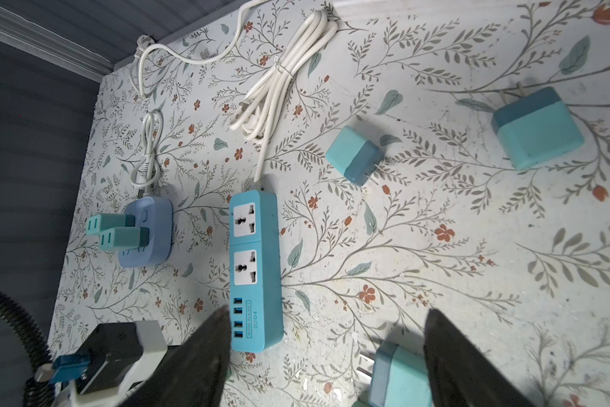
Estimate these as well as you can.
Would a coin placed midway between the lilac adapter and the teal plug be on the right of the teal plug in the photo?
No.
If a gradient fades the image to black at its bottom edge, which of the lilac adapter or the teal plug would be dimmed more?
The lilac adapter.
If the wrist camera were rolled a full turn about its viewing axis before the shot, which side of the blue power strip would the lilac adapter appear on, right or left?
Left.
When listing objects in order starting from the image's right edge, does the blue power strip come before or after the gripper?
After.
